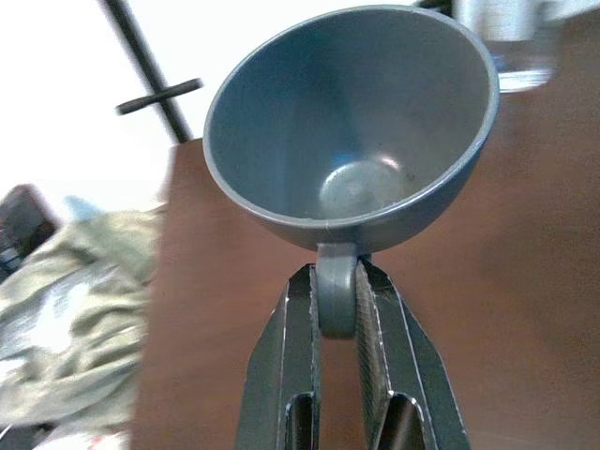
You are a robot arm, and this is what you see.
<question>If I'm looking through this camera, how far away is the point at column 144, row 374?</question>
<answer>11 in</answer>
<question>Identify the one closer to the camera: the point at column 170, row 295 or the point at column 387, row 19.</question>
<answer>the point at column 387, row 19</answer>
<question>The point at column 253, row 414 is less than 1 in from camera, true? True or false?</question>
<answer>false</answer>
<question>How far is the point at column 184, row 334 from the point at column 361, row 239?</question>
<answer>9 in</answer>
